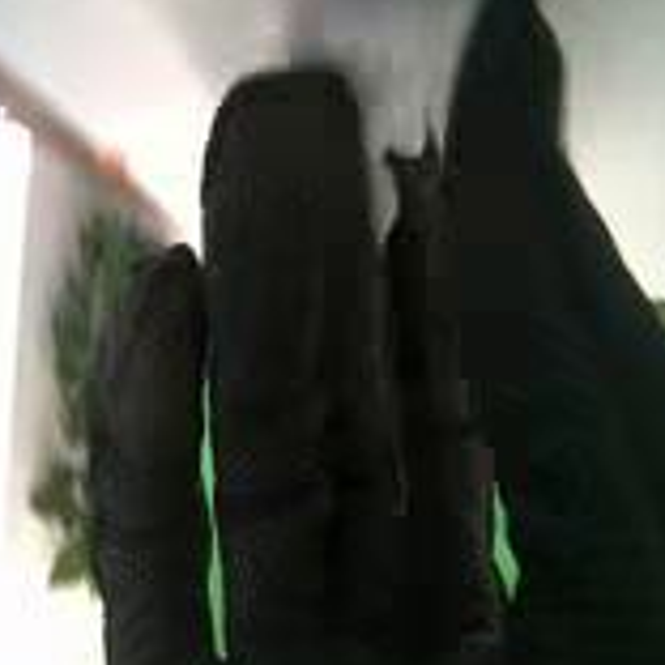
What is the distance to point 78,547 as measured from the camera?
112.66 inches

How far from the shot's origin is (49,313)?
2708 millimetres

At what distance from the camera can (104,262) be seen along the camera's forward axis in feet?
9.11

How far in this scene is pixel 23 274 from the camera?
2565 millimetres

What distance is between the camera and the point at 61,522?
284.8 cm
